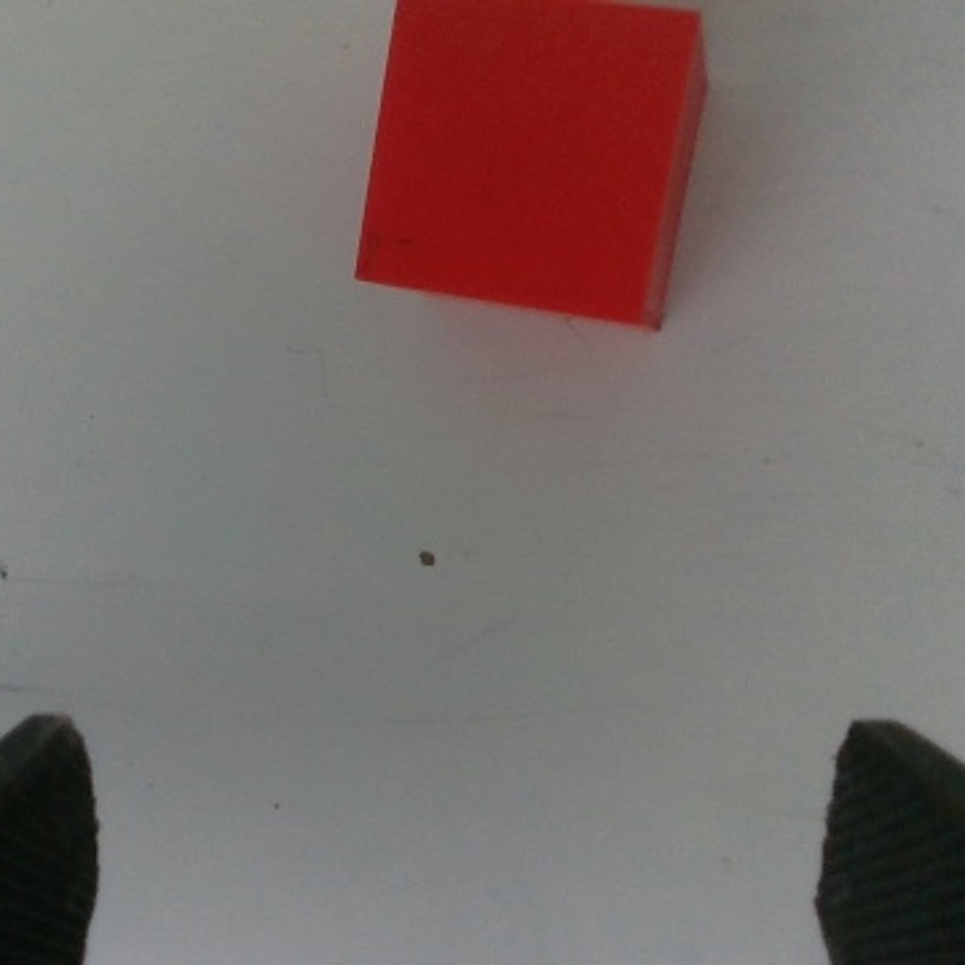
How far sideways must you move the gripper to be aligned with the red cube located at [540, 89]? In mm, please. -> 17 mm to the right
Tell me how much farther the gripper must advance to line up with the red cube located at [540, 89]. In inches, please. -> Approximately 4.4 in
